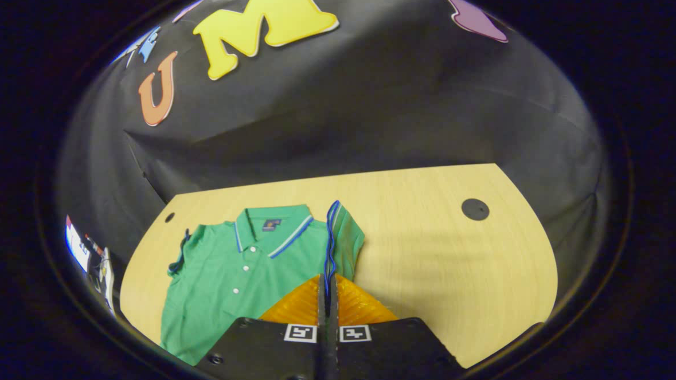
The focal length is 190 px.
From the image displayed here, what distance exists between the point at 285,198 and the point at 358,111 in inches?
10.20

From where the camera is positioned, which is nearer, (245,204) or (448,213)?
(448,213)

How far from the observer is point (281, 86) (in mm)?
304

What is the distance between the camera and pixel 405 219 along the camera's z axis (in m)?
0.28

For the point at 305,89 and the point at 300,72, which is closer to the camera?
the point at 300,72

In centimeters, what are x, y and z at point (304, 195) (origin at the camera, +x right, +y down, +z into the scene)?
(-7.1, 1.2, 39.0)

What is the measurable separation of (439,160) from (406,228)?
22.0 cm

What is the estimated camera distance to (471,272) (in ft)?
0.58

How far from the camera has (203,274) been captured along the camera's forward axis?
0.24 metres

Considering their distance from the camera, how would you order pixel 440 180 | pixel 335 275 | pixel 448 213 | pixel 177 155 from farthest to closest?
pixel 177 155
pixel 440 180
pixel 448 213
pixel 335 275

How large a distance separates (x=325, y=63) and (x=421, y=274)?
41.2 cm

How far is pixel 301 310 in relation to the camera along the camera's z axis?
8.0 centimetres

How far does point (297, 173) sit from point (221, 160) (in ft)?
0.86

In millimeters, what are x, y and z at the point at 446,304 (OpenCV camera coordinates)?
(139, 158, 155)

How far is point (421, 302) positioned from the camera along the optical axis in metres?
0.17

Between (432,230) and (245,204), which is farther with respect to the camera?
(245,204)

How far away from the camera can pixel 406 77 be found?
25.6 centimetres

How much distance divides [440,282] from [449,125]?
326 mm

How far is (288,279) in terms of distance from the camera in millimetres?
226

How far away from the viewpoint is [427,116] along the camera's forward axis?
0.31 meters

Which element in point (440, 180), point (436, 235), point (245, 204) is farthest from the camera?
point (245, 204)

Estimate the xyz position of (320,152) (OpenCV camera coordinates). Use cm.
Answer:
(-4.0, -10.0, 42.4)

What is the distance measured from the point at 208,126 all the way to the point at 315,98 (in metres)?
0.33
